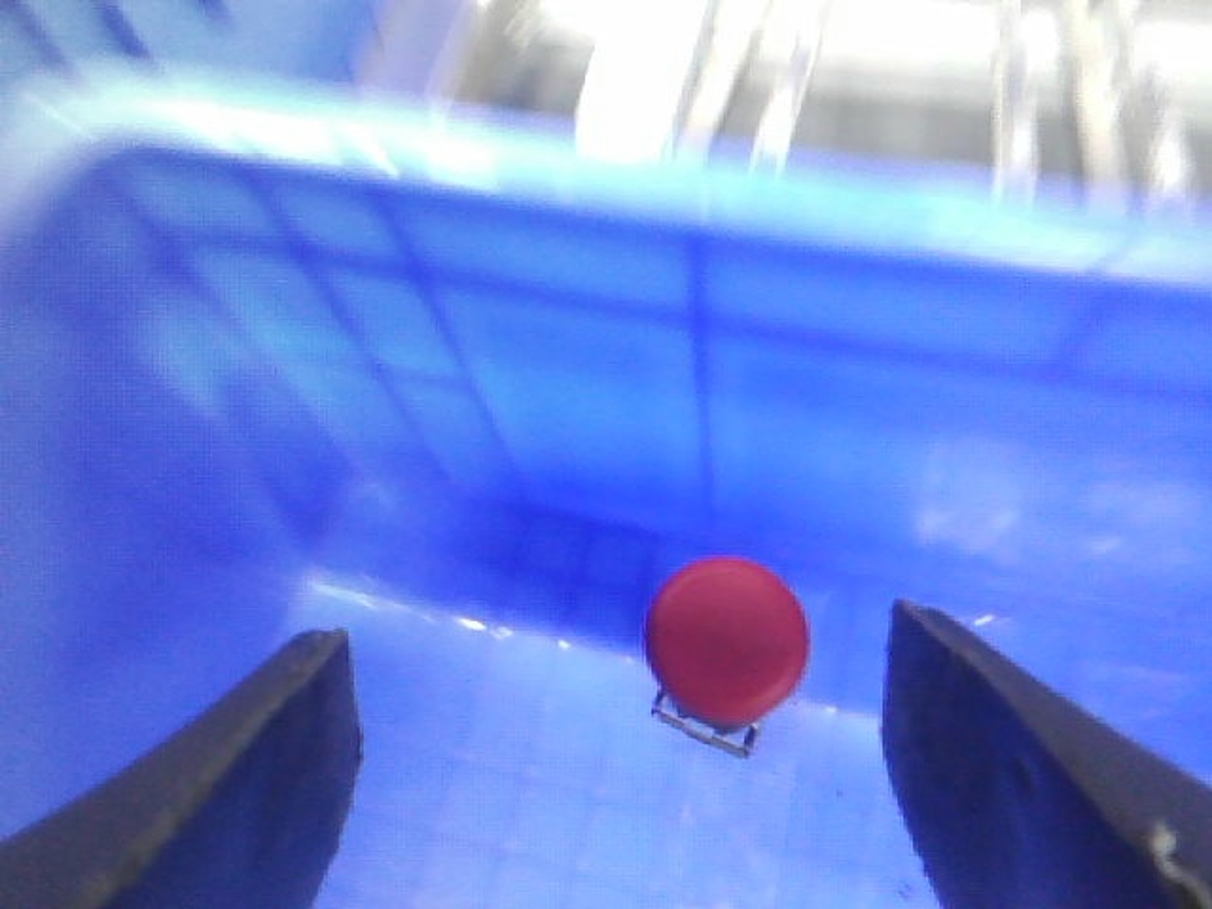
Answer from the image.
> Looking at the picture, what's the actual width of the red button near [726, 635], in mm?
To grasp the red button near [726, 635], the gripper must open about 38 mm.
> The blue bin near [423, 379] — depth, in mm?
In camera coordinates, the blue bin near [423, 379] has a depth of 260 mm.
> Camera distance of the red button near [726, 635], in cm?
In camera coordinates, the red button near [726, 635] has a depth of 22.2 cm.
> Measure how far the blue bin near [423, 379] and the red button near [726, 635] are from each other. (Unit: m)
The straight-line distance between the blue bin near [423, 379] and the red button near [726, 635] is 0.108 m.
